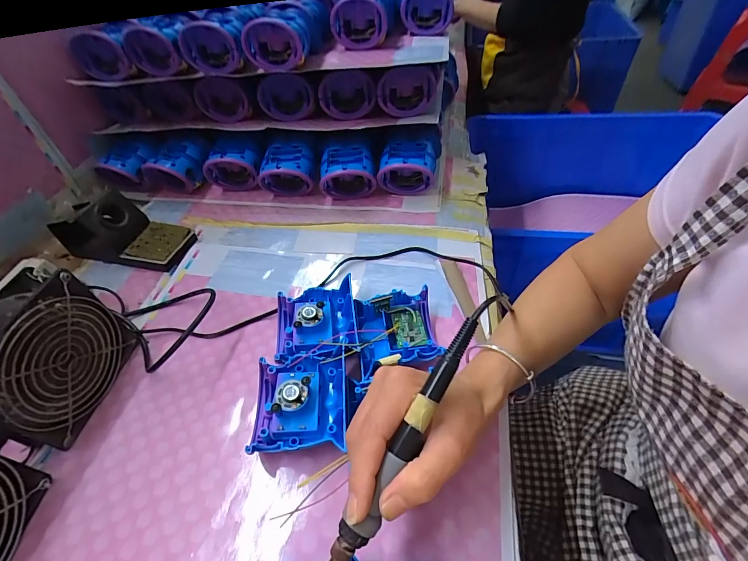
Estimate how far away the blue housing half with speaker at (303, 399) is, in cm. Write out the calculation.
Edges: (254, 421), (348, 421)
Real size ≈ 8.3 cm
Size in pixels = 348 - 254 = 94 px
Focal length ≈ 360 px
Depth = focal length * real size / size in pixels = 360 * 8.3 / 94 = 31.8 cm
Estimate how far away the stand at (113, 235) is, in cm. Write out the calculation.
Edges: (71, 207), (179, 262)
Real size ≈ 16.3 cm
Size in pixels = sqrt((179 - 71)^2 + (262 - 207)^2) = 121 px
Depth = focal length * real size / size in pixels = 360 * 16.3 / 121 = 48.5 cm
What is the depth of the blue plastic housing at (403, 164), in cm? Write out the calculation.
Edges: (378, 168), (436, 168)
Real size ≈ 8.5 cm
Size in pixels = 436 - 378 = 58 px
Depth = focal length * real size / size in pixels = 360 * 8.5 / 58 = 52.8 cm
